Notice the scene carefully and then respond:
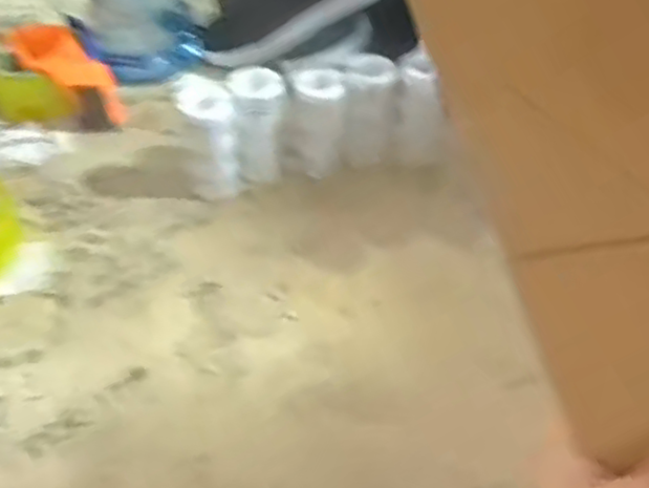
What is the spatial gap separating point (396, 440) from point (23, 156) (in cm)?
45.1

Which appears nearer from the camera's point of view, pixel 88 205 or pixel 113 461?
pixel 113 461

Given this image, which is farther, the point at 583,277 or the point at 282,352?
the point at 282,352

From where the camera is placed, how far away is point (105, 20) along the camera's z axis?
0.755 metres

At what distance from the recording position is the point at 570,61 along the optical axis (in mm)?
206

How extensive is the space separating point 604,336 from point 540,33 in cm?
11.6

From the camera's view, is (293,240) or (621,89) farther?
(293,240)

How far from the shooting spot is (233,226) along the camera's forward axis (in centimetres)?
63.0

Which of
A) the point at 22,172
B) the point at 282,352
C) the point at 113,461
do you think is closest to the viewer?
the point at 113,461

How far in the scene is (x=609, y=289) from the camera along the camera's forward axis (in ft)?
0.807

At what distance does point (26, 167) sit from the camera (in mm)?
692

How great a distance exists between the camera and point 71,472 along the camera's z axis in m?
0.483

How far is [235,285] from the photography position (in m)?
0.585

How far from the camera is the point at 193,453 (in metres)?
0.491

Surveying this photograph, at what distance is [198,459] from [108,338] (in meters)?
0.122

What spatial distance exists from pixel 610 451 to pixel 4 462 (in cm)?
38.2

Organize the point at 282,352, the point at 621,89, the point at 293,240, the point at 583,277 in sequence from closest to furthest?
the point at 621,89 → the point at 583,277 → the point at 282,352 → the point at 293,240

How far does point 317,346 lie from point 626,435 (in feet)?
0.973

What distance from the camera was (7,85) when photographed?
0.712 m

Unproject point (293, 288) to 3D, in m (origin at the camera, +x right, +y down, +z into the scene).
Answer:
(-0.025, 0.033, 0.587)

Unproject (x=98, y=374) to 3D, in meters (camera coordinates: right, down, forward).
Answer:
(-0.160, 0.090, 0.529)

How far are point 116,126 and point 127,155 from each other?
0.049 metres

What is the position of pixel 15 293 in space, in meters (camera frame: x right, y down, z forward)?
(-0.241, 0.036, 0.579)
